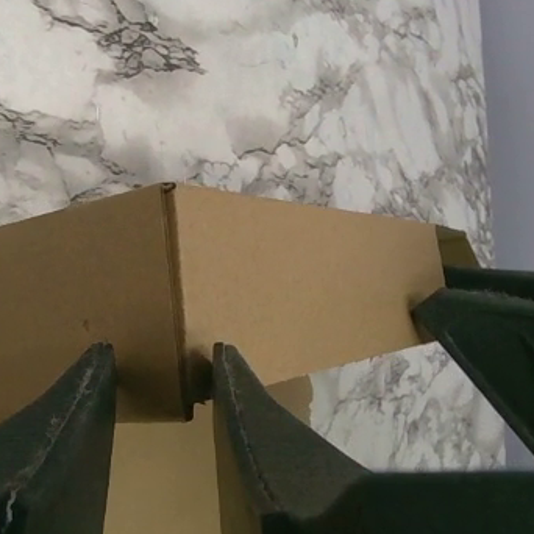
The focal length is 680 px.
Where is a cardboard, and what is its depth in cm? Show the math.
Pixel: (163, 270)
Edges: (192, 188), (192, 406)
Size in pixels = 406 - 188 = 218 px
Real size ≈ 4.8 cm
Depth = focal length · real size / size in pixels = 680 · 4.8 / 218 = 15.0 cm
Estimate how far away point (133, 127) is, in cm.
27.6
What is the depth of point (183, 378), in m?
0.143
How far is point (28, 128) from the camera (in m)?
0.232
